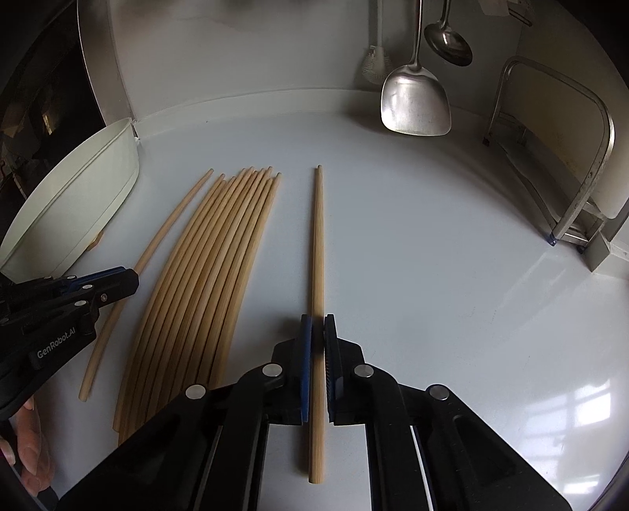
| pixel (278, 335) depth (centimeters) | 13.0 |
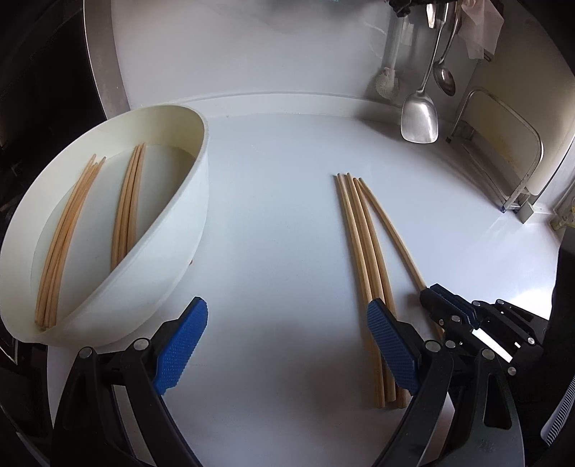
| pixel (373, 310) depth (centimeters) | 10.6 |
